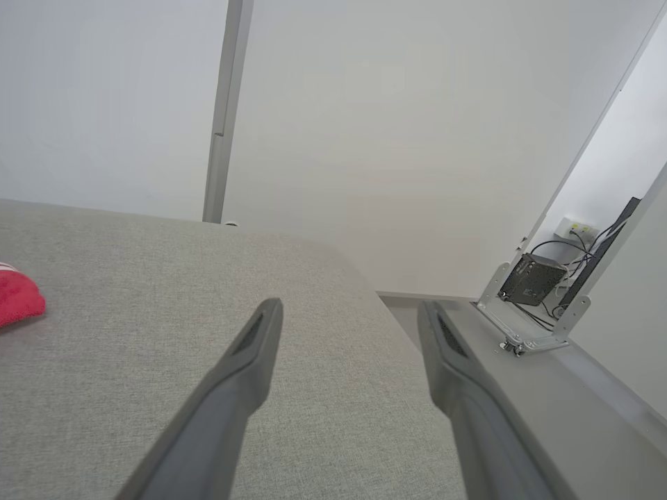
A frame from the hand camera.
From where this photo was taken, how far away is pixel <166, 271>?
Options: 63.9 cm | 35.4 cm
35.4 cm
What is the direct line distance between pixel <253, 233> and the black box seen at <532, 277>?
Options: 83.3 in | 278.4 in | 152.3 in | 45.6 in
45.6 in
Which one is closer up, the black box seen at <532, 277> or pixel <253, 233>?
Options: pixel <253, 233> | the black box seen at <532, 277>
pixel <253, 233>
